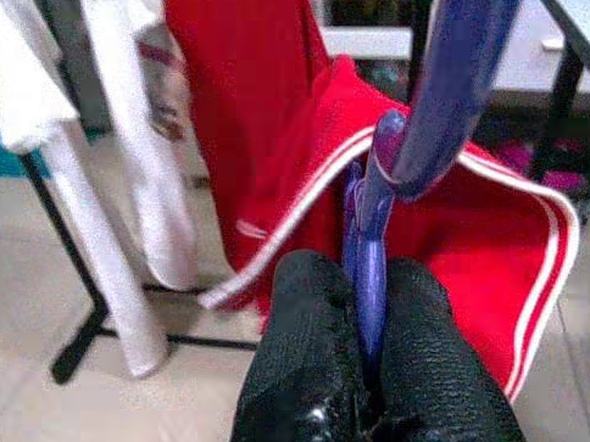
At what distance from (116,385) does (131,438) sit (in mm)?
139

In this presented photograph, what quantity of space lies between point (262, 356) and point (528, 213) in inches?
3.21

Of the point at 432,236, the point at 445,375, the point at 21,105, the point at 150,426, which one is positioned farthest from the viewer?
the point at 150,426

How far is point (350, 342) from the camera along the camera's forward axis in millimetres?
65

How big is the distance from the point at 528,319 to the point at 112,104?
72.3 centimetres

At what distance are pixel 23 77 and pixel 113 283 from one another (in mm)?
385

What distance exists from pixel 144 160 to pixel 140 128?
5.1cm

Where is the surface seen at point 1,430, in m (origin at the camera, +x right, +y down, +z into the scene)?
(-0.567, 0.407, 0.972)

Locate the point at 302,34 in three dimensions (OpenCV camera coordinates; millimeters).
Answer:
(11, -237, 632)

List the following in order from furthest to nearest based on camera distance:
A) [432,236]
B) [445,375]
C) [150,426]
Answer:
[150,426]
[432,236]
[445,375]

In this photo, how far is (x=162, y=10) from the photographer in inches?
26.43

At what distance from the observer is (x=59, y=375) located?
1064mm

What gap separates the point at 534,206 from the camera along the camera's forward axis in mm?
115

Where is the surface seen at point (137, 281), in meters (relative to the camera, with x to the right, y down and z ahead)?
(-0.297, 0.115, 0.942)

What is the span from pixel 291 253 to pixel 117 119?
0.727 meters

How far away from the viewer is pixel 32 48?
0.671m

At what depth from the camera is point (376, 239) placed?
7.8 centimetres

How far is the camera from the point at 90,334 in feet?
3.713

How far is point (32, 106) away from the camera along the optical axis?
0.671 m

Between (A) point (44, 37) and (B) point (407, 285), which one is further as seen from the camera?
(A) point (44, 37)

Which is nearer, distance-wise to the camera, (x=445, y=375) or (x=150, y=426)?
(x=445, y=375)

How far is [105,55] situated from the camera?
2.318 ft
